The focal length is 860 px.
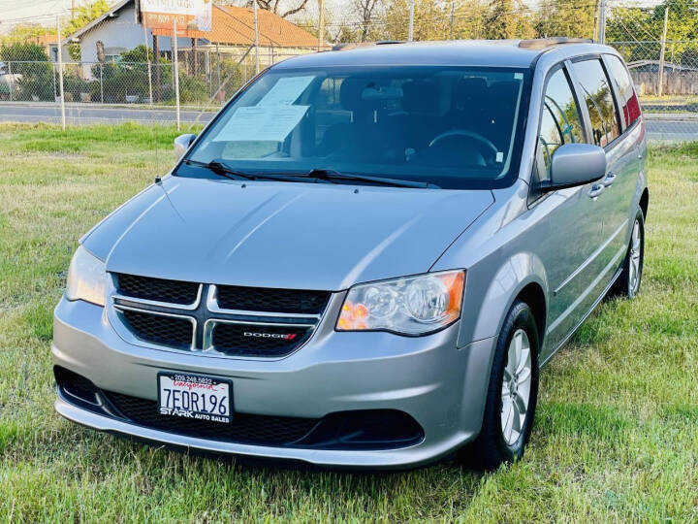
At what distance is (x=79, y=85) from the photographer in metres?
37.4

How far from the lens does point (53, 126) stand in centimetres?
2058

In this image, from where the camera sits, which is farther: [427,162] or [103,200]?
[103,200]

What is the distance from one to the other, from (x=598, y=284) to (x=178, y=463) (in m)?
2.67

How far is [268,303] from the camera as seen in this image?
299 cm

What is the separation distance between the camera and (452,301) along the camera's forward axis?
301 cm

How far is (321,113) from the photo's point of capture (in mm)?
4367

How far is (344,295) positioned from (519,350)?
0.94m

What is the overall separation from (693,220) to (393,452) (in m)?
6.79

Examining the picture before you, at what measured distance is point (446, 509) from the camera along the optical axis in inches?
125

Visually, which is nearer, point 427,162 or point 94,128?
point 427,162

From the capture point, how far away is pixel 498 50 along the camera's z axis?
4.46 m

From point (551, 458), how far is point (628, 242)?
8.63 ft

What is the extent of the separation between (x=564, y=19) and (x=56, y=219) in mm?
42374

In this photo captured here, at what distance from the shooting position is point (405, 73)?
4.38m

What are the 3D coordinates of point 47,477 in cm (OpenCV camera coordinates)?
(-116, 83, 331)

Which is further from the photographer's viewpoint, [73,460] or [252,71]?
[252,71]

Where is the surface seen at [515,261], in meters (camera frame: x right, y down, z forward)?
(0.66, 0.00, 3.40)

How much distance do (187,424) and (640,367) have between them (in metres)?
2.67

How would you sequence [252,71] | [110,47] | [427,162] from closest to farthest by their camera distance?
[427,162], [252,71], [110,47]

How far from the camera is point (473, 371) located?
10.0ft

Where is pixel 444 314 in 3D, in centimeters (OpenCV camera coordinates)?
(33, 18, 299)

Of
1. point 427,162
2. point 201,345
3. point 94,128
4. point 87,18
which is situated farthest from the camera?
point 87,18
